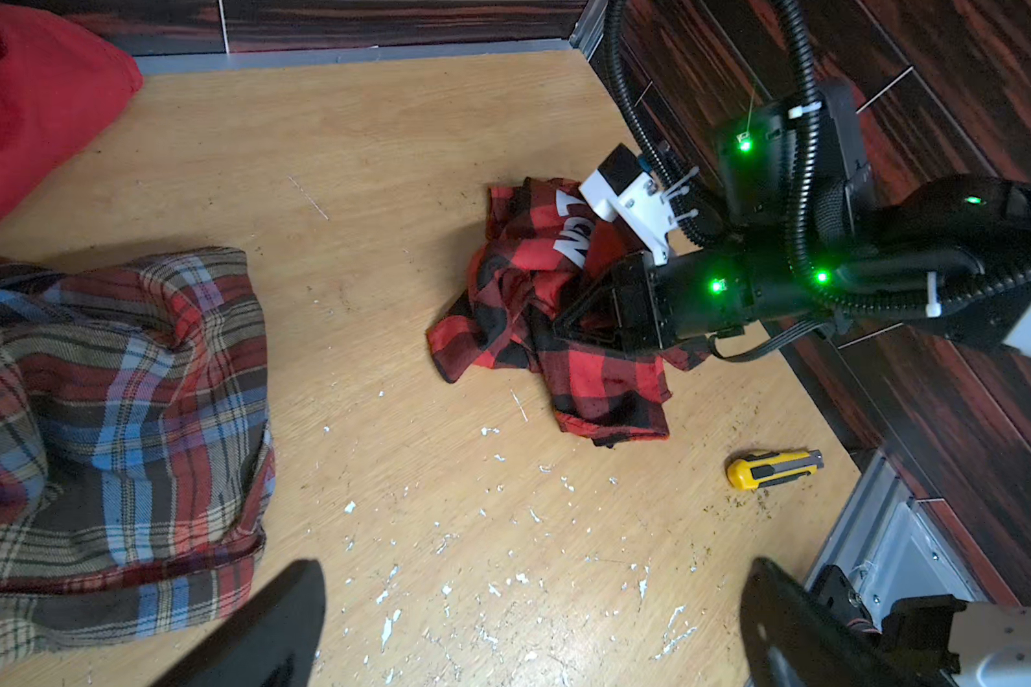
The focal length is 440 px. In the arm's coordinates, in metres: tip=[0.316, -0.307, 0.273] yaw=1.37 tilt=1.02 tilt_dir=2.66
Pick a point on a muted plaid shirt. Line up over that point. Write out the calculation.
Muted plaid shirt: pixel (87, 413)
Spot straight below the gripper: (359, 585)
Error right in the image ≈ -0.147 m
Error up in the image ≈ 0.070 m
Image right, in the arm's axes = (cos(yaw), sin(yaw)) = (cos(1.37), sin(1.37)) = (0.199, 0.980)
Image up, in the arm's axes = (-sin(yaw), cos(yaw)) = (-0.980, 0.199)
Move = error right · image right + error up · image up = -0.147 · (0.199, 0.980) + 0.070 · (-0.980, 0.199) = (-0.098, -0.130) m
Target = tip + move = (0.316, -0.307) + (-0.098, -0.130) = (0.218, -0.437) m
Distance to move = √((-0.098)² + (-0.130)²) = 0.163 m
Already lined up (within 0.02 m)? 0.163 ≥ 0.02, so no
